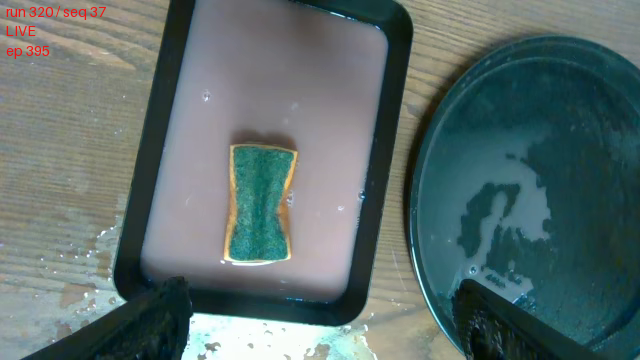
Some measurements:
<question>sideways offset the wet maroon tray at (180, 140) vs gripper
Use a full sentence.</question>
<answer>Seen from the wrist camera, the wet maroon tray at (180, 140) is offset from the fingertips by 0.115m to the left.</answer>
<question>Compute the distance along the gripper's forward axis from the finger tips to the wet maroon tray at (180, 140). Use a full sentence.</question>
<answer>The approach-axis offset between the TCP and the wet maroon tray at (180, 140) is 0.178m.</answer>
